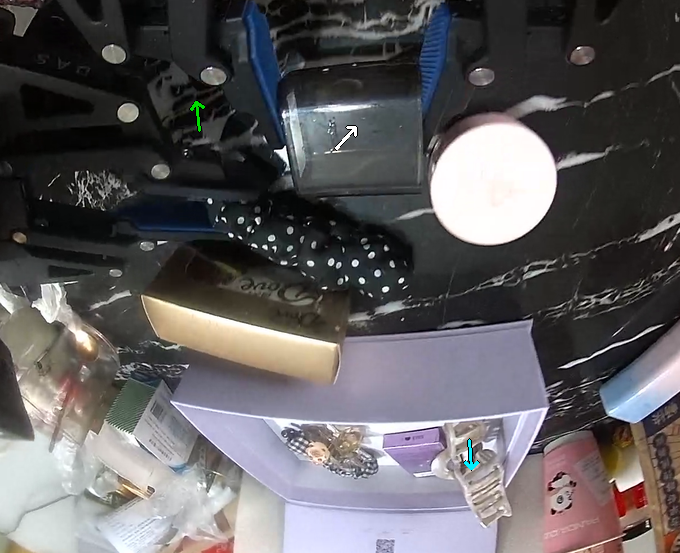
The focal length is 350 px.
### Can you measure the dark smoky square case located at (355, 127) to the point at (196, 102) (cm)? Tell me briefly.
My estimate is 8.7 cm.

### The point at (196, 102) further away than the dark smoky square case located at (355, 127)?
yes

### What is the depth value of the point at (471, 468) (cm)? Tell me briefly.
Somewhere near 22.5 cm.

